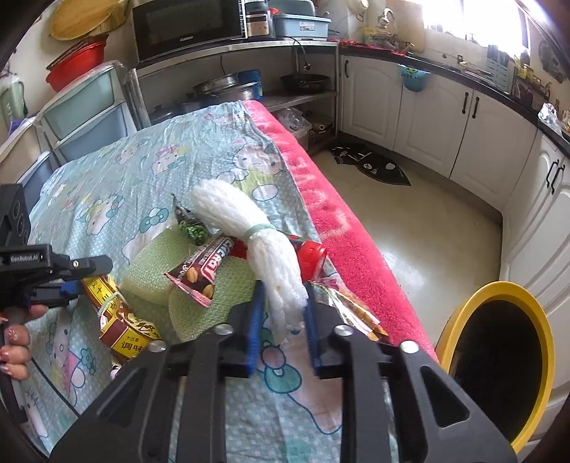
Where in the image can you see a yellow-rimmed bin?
(499, 363)

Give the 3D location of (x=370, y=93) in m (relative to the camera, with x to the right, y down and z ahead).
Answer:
(0.539, -0.869, 1.065)

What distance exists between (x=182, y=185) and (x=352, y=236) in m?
0.23

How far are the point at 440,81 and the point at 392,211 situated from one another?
0.79 metres

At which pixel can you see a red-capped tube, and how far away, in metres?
(310, 255), 0.156 metres

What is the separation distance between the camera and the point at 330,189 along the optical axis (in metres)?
0.25

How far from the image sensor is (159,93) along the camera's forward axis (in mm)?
827

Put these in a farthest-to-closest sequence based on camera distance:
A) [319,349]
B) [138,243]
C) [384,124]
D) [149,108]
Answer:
[384,124] > [149,108] > [138,243] > [319,349]

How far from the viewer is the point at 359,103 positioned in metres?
1.17

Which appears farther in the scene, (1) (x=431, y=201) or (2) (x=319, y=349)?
(1) (x=431, y=201)

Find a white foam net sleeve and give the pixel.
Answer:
[249,232]

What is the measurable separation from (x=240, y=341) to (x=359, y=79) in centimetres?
148.2

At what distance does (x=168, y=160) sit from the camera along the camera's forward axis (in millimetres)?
337

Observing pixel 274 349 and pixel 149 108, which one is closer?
pixel 274 349

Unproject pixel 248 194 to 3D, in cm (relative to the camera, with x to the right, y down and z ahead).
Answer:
(-3.9, -4.5, 24.6)

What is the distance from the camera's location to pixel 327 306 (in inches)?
3.86

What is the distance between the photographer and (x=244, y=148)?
0.32 m

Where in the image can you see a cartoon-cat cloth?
[118, 185]

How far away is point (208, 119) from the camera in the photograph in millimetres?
456

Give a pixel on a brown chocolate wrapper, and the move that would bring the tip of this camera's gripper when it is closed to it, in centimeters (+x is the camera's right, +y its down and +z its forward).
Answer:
[205, 265], offset (-5.1, -1.6, 0.3)

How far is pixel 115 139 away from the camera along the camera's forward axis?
0.60 meters

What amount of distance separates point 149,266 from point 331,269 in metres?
0.15
